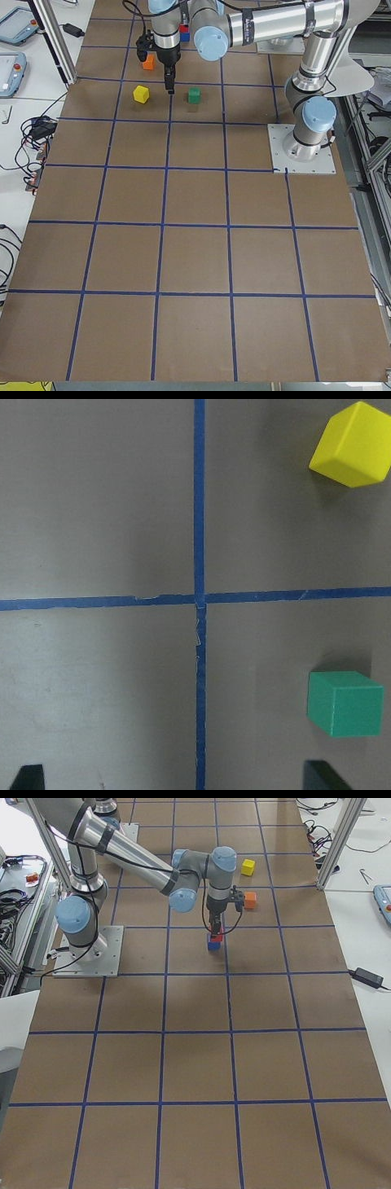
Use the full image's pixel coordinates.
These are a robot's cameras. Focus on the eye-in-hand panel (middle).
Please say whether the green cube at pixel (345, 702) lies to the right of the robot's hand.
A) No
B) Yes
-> B
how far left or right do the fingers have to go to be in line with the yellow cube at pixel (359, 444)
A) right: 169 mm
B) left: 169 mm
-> A
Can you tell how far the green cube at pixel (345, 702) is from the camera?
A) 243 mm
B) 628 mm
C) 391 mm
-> C
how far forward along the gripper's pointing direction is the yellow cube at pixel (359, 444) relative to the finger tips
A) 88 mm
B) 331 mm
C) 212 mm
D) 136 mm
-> C
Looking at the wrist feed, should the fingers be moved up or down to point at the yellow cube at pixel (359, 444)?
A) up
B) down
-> A
